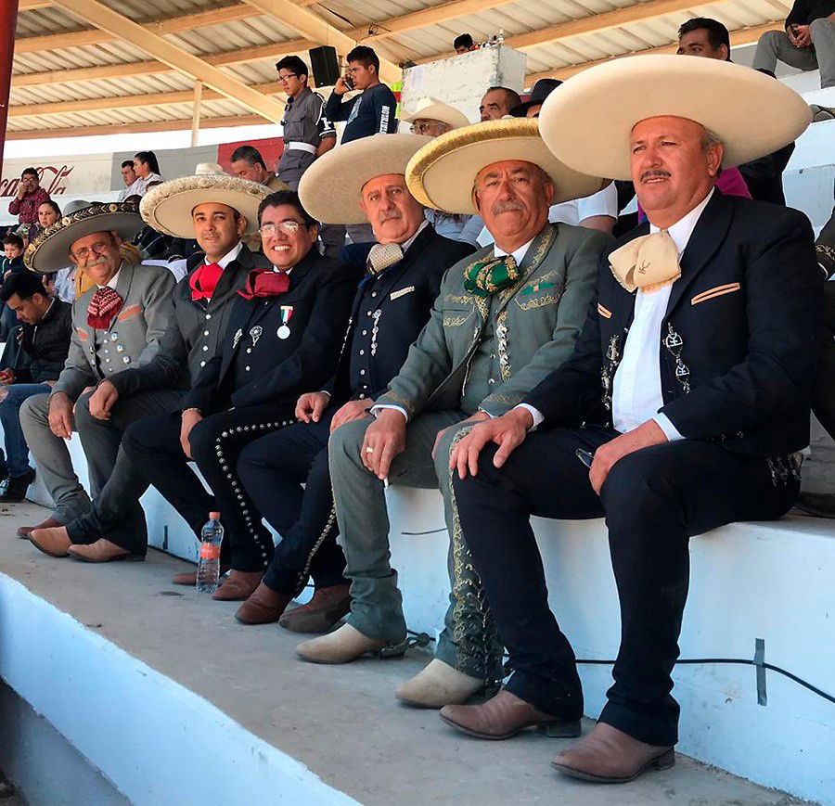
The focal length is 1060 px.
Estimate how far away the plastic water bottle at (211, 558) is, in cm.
378.1
